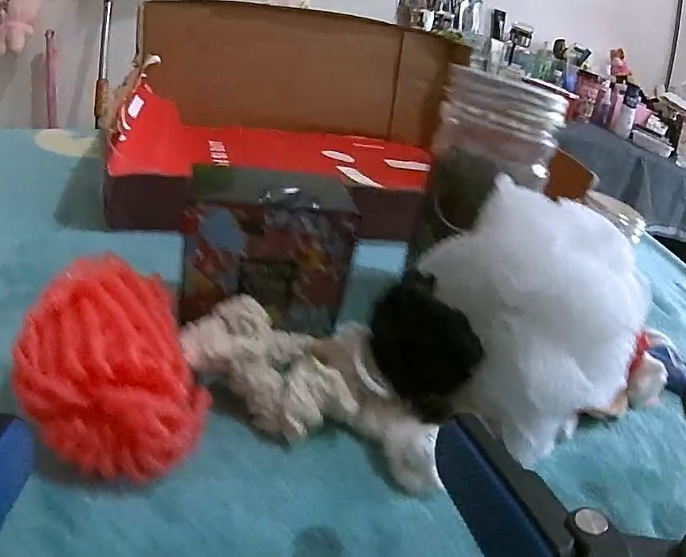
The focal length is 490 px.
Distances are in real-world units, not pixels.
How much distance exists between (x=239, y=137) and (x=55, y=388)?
15.64 inches

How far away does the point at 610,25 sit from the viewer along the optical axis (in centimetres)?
147.4

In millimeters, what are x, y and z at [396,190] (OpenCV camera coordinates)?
(33, -52, 292)

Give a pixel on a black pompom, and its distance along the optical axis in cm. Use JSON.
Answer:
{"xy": [423, 343], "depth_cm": 15.7}

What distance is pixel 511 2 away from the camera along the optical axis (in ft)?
4.446

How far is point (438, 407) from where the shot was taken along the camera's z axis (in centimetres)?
17.2

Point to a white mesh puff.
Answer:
(551, 299)

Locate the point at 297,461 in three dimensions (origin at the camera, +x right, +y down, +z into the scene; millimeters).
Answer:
(-13, 61, 154)

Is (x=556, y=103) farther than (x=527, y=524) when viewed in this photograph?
Yes

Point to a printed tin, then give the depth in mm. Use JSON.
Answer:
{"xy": [268, 251], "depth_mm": 182}

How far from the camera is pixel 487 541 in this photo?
8.4cm

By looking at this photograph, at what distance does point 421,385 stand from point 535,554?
9.6 centimetres

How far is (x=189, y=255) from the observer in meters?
0.175

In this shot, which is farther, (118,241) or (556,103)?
(118,241)

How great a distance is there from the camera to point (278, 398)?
0.157 meters

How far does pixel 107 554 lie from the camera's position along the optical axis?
0.347ft

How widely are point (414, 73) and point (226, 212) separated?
428 millimetres

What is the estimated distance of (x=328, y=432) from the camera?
168 millimetres

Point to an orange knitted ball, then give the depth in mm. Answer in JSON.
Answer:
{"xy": [108, 370], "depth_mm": 113}

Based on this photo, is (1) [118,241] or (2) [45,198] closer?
(1) [118,241]

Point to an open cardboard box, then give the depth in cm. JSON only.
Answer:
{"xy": [296, 131], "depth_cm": 51.9}

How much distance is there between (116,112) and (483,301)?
245mm
